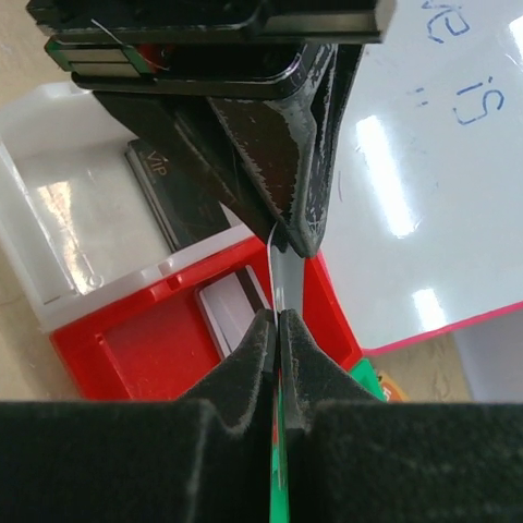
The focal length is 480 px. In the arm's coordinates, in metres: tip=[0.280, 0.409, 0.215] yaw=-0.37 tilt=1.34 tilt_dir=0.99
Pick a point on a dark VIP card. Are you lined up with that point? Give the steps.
Dark VIP card: at (187, 209)
Spot straight below the gripper: (85, 374)
Gap right in the image ≈ 0.067 m
Gap up in the image ≈ 0.134 m
Image right, in the arm's axes = (cos(yaw), sin(yaw)) = (cos(-0.37), sin(-0.37)) = (0.932, -0.362)
Image up, in the arm's axes = (-sin(yaw), cos(yaw)) = (0.362, 0.932)
Move = gap right * image right + gap up * image up = 0.067 * (0.932, -0.362) + 0.134 * (0.362, 0.932) = (0.111, 0.101) m
New position = tip + move = (0.280, 0.409) + (0.111, 0.101) = (0.391, 0.510) m
Distance to move = sqrt(0.111^2 + 0.101^2) = 0.150 m
Lined up (within 0.02 m)? 0.150 >= 0.02, so no
